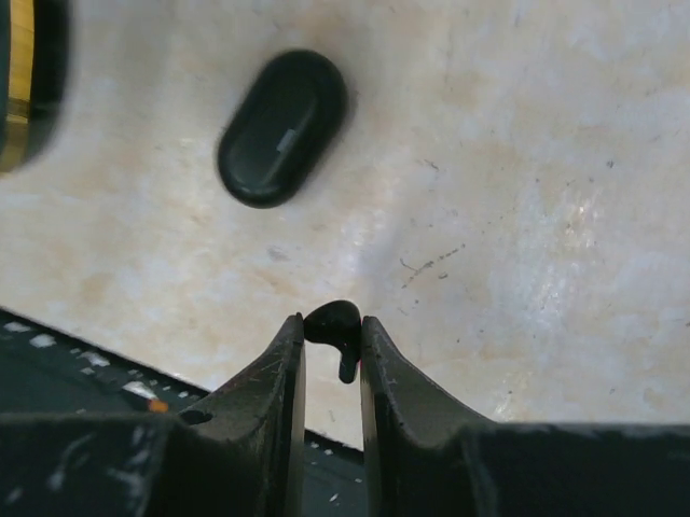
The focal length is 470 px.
[request] Distance of the spot at pixel (498, 391) from camera < 37 cm? Answer in JSON.
[reply] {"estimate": true}
[request] Estimate depth: the spot at pixel (626, 136). Report lengths in cm. Answer in JSON.
[reply] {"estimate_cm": 17.7}
[request] Estimate how far from the lens the spot at pixel (666, 265) is. Report lengths in cm. Answer in JSON.
[reply] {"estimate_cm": 18.2}
[request] distance camera the spot at pixel (126, 182)
Report lengths in cm. Answer in JSON.
[reply] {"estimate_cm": 22.3}
[request] Please tell me the depth of the spot at pixel (636, 211) as seen from the camera. Report lengths in cm. Answer in JSON.
[reply] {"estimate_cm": 18.1}
